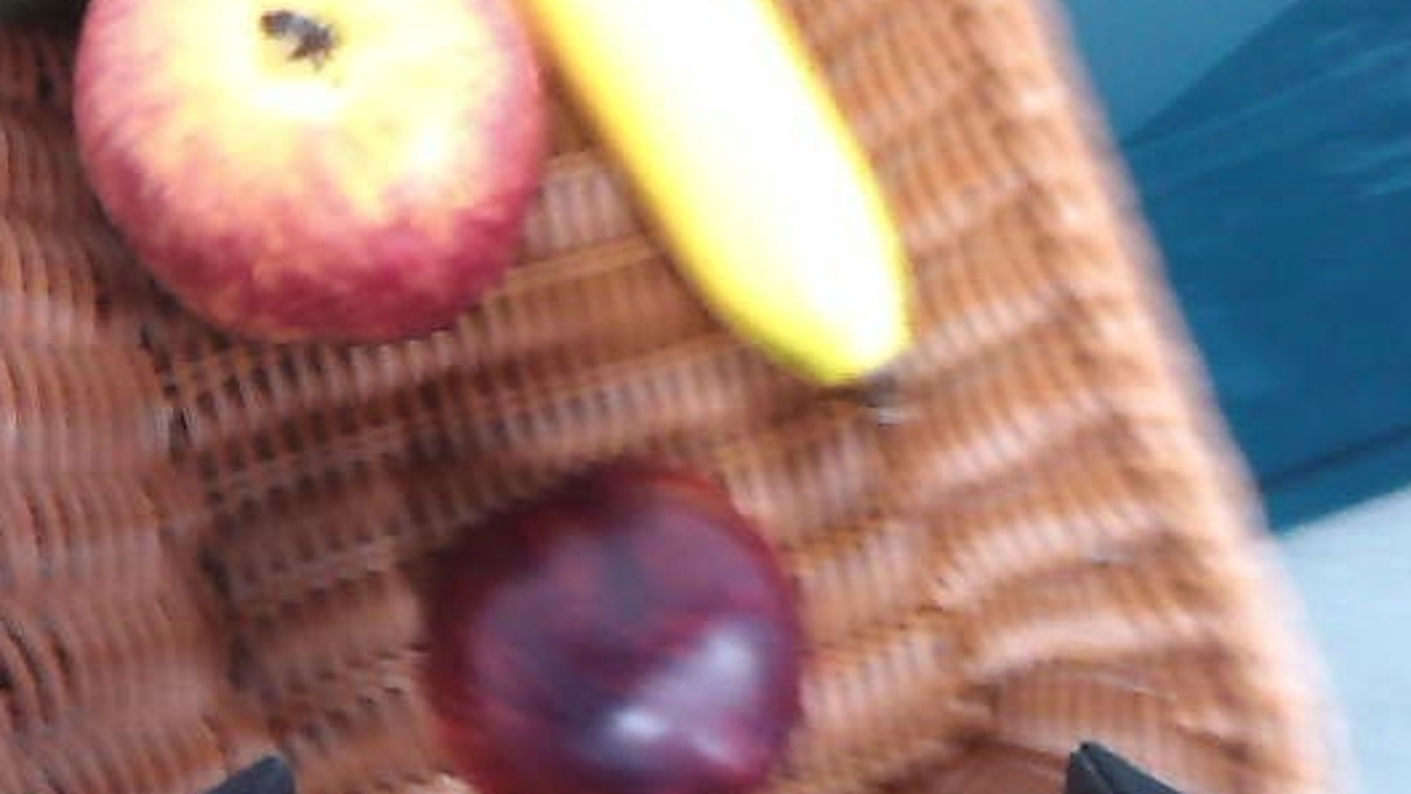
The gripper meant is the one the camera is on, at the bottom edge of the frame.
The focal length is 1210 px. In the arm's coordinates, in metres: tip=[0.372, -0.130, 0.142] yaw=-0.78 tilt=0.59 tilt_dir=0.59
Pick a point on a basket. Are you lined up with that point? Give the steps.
Basket: at (1068, 494)
Where the gripper would land: (646, 777)
Offset right in the picture ≈ 0.077 m
Offset up in the picture ≈ 0.048 m
Picture right, in the arm's axes = (cos(yaw), sin(yaw)) = (cos(-0.78), sin(-0.78)) = (0.711, -0.703)
Picture up, in the arm's axes = (-sin(yaw), cos(yaw)) = (0.703, 0.711)
Move = offset right × picture right + offset up × picture up = 0.077 × (0.711, -0.703) + 0.048 × (0.703, 0.711) = (0.088, -0.020) m
New position = tip + move = (0.372, -0.130) + (0.088, -0.020) = (0.460, -0.150) m
Length of the move = √(0.088² + (-0.020)²) = 0.090 m
Lined up (within 0.02 m)? 0.090 ≥ 0.02, so no
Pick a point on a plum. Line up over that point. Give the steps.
Plum: at (610, 656)
Where the gripper would land: (646, 777)
Offset right in the picture ≈ -0.006 m
Offset up in the picture ≈ 0.017 m
Picture right, in the arm's axes = (cos(yaw), sin(yaw)) = (cos(-0.78), sin(-0.78)) = (0.711, -0.703)
Picture up, in the arm's axes = (-sin(yaw), cos(yaw)) = (0.703, 0.711)
Move = offset right × picture right + offset up × picture up = -0.006 × (0.711, -0.703) + 0.017 × (0.703, 0.711) = (0.008, 0.016) m
New position = tip + move = (0.372, -0.130) + (0.008, 0.016) = (0.380, -0.114) m
Length of the move = √(0.008² + 0.016²) = 0.018 m
Lined up before moving (within 0.02 m)? 0.018 < 0.02, so yes
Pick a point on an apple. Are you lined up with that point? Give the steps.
Apple: at (307, 105)
Where the gripper would land: (646, 777)
Offset right in the picture ≈ -0.049 m
Offset up in the picture ≈ 0.092 m
Picture right, in the arm's axes = (cos(yaw), sin(yaw)) = (cos(-0.78), sin(-0.78)) = (0.711, -0.703)
Picture up, in the arm's axes = (-sin(yaw), cos(yaw)) = (0.703, 0.711)
Move = offset right × picture right + offset up × picture up = -0.049 × (0.711, -0.703) + 0.092 × (0.703, 0.711) = (0.030, 0.100) m
New position = tip + move = (0.372, -0.130) + (0.030, 0.100) = (0.402, -0.030) m
Length of the move = √(0.030² + 0.100²) = 0.104 m
Lined up (within 0.02 m)? 0.104 ≥ 0.02, so no
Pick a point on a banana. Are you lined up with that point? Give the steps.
Banana: at (682, 94)
Where the gripper would land: (646, 777)
Offset right in the picture ≈ 0.008 m
Offset up in the picture ≈ 0.115 m
Picture right, in the arm's axes = (cos(yaw), sin(yaw)) = (cos(-0.78), sin(-0.78)) = (0.711, -0.703)
Picture up, in the arm's axes = (-sin(yaw), cos(yaw)) = (0.703, 0.711)
Move = offset right × picture right + offset up × picture up = 0.008 × (0.711, -0.703) + 0.115 × (0.703, 0.711) = (0.087, 0.076) m
New position = tip + move = (0.372, -0.130) + (0.087, 0.076) = (0.459, -0.054) m
Length of the move = √(0.087² + 0.076²) = 0.116 m
Lined up (within 0.02 m)? 0.116 ≥ 0.02, so no
